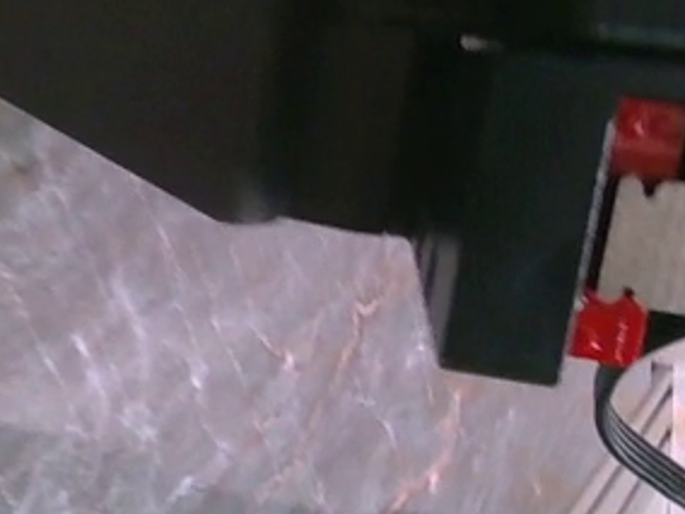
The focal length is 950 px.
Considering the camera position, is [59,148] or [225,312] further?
[225,312]

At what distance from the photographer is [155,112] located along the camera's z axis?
86mm

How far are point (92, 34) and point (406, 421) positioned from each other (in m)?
0.214

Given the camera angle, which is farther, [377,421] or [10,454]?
[377,421]

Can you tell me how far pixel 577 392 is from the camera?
456mm

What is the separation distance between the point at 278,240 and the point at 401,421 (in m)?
0.091

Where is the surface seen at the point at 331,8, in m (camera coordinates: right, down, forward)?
(-0.001, -0.023, 0.088)

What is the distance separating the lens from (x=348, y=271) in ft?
0.796

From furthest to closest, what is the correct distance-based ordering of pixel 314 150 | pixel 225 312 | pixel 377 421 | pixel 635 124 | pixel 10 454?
pixel 377 421
pixel 225 312
pixel 10 454
pixel 314 150
pixel 635 124

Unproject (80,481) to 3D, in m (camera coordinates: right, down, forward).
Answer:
(-0.045, 0.039, 0.160)

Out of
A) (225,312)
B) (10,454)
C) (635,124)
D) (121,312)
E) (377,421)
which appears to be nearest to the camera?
(635,124)

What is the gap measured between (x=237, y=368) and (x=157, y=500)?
3.4cm

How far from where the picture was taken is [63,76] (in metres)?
0.086

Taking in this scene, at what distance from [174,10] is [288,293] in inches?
5.40

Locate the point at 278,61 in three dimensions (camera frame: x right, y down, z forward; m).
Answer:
(-0.006, -0.017, 0.084)

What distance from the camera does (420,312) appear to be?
0.287 m

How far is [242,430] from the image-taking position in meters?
0.205

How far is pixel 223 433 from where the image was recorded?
19.8 centimetres

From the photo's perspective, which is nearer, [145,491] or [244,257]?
[145,491]

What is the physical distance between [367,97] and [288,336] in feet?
0.442

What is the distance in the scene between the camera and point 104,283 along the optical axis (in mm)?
161

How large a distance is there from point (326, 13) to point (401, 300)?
18.9 centimetres

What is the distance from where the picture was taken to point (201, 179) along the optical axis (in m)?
0.087
